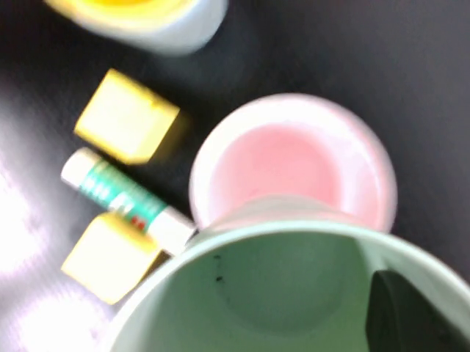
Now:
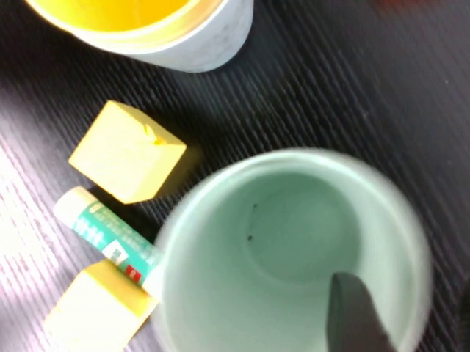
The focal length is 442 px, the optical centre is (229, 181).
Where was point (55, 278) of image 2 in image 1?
[63, 235]
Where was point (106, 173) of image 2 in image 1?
[112, 134]
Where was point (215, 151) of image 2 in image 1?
[202, 115]
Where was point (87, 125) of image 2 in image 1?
[89, 94]
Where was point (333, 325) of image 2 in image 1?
on the gripper
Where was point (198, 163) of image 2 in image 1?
[188, 126]
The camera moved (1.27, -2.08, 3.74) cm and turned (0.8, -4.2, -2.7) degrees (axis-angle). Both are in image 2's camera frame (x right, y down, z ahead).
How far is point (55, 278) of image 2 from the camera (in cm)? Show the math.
In image 1: (63, 235)
Lens distortion: small
With the camera's turn undone = (63, 235) rotated by (-0.8, 4.2, 2.7) degrees = (96, 233)
Parallax in y = 233 - 278 = -45 px
Pixels from centre = 233 - 181 = 52 px
Depth = (focal length · move down - pixels from centre · move ahead) / parallax = (442 · (-2.08) - 52 · 3.74) / (-45) = (-919.36 - 194.48) / (-45) = -1113.84 / (-45) = 24.8 cm
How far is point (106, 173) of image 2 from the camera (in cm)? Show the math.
In image 1: (112, 134)
Lens distortion: small
With the camera's turn undone = (112, 134) rotated by (-0.8, 4.2, 2.7) degrees = (148, 136)
Parallax in x = 148 - 106 = 42 px
Pixels from centre = 148 - 229 = -81 px
Depth = (focal length · move right - pixels from centre · move ahead) / parallax = (442 · 1.27 - (-81) · 3.74) / 42 = (561.34 - (-302.94)) / 42 = 864.28 / 42 = 20.6 cm
